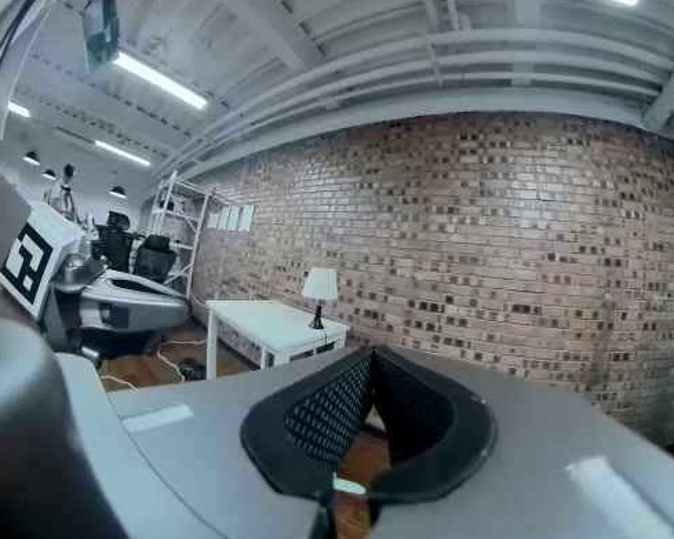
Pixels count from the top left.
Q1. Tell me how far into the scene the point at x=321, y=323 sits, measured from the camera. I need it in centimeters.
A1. 127 cm

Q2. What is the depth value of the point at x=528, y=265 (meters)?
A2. 0.84 m

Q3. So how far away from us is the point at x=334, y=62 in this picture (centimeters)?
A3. 107 cm

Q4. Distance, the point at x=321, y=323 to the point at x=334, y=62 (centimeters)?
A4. 180 cm

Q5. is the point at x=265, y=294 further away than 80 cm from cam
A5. Yes

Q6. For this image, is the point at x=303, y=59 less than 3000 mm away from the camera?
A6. Yes

